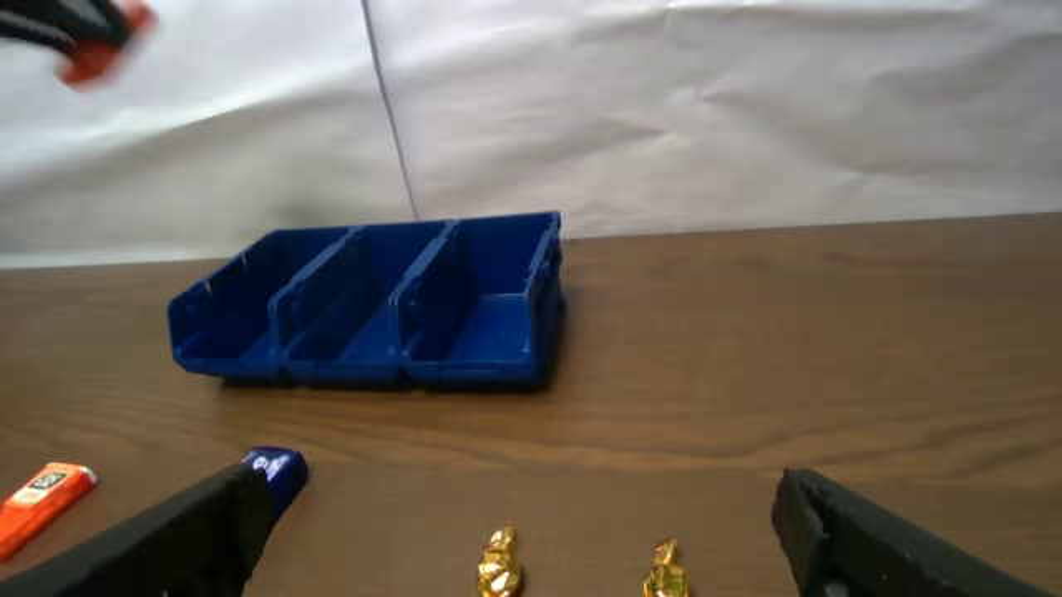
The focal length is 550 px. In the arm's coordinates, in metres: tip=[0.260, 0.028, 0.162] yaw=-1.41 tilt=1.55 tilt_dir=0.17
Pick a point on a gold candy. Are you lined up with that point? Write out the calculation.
Gold candy: at (500, 566)
Where the gripper would land if lowered vertically: below the image
Offset right in the image ~ -0.042 m
Offset up in the image ~ 0.097 m
Image right, in the arm's axes = (cos(yaw), sin(yaw)) = (cos(-1.41), sin(-1.41)) = (0.160, -0.987)
Image up, in the arm's axes = (-sin(yaw), cos(yaw)) = (0.987, 0.160)
Move = offset right * image right + offset up * image up = -0.042 * (0.160, -0.987) + 0.097 * (0.987, 0.160) = (0.089, 0.057) m
New position = tip + move = (0.260, 0.028) + (0.089, 0.057) = (0.349, 0.085) m
Distance to move = sqrt(0.089**2 + 0.057**2) = 0.106 m
Lined up (within 0.02 m)? 0.106 >= 0.02, so no
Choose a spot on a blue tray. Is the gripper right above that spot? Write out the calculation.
Blue tray: at (437, 299)
Where the gripper would land if lowered vertically: below the image
Offset right in the image ~ -0.101 m
Offset up in the image ~ 0.309 m
Image right, in the arm's axes = (cos(yaw), sin(yaw)) = (cos(-1.41), sin(-1.41)) = (0.160, -0.987)
Image up, in the arm's axes = (-sin(yaw), cos(yaw)) = (0.987, 0.160)
Move = offset right * image right + offset up * image up = -0.101 * (0.160, -0.987) + 0.309 * (0.987, 0.160) = (0.289, 0.149) m
New position = tip + move = (0.260, 0.028) + (0.289, 0.149) = (0.549, 0.177) m
Distance to move = sqrt(0.289**2 + 0.149**2) = 0.325 m
Lined up (within 0.02 m)? 0.325 >= 0.02, so no
